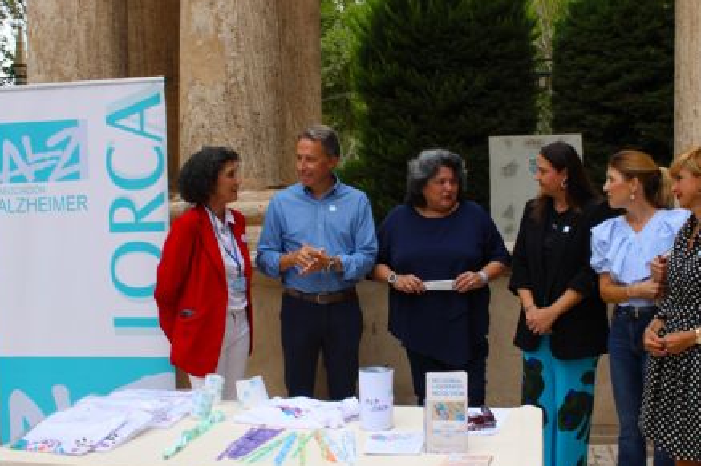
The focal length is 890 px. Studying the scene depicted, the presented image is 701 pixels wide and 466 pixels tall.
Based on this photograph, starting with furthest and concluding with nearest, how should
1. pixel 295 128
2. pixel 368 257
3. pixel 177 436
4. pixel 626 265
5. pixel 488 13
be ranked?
pixel 488 13 → pixel 295 128 → pixel 368 257 → pixel 626 265 → pixel 177 436

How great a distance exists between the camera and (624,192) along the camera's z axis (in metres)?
4.11

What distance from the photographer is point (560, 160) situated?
4.38 metres

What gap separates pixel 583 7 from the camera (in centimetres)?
1356

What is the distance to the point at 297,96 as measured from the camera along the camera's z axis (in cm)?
788

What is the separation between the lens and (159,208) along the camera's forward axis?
5.01 meters

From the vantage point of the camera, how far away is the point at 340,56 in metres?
25.5

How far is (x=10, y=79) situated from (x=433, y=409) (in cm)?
4502

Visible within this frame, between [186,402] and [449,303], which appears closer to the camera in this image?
[186,402]

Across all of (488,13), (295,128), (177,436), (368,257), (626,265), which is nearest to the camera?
(177,436)

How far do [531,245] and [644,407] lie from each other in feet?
3.43

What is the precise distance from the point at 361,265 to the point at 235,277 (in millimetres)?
672

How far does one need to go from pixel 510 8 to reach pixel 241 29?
21.6 ft

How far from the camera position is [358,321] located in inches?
196

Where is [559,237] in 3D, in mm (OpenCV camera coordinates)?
(1052, 24, 4462)

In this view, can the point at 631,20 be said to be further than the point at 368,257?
Yes

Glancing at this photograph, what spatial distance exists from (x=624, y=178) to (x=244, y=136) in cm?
274

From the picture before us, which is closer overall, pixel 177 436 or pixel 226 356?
pixel 177 436

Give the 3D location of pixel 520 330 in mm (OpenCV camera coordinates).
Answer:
(891, 513, 4644)

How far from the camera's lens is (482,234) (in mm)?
4731

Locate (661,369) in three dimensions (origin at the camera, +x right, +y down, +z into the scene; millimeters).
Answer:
(1336, 586, 3771)

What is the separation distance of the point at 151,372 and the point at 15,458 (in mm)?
1984

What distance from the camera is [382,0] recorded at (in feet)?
38.4
